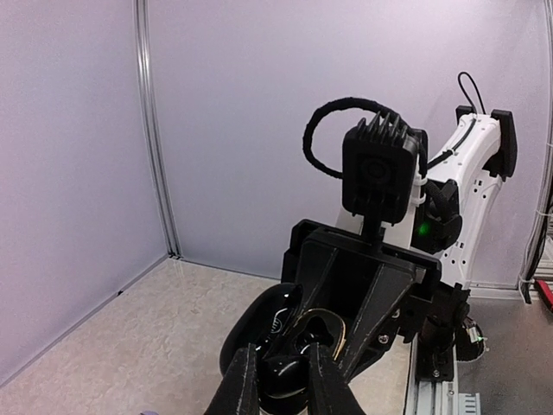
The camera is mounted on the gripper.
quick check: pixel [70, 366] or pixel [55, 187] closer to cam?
Pixel [70, 366]
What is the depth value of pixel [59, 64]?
52.2 cm
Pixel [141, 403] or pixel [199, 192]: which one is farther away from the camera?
Pixel [199, 192]
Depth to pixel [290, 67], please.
63.0 cm
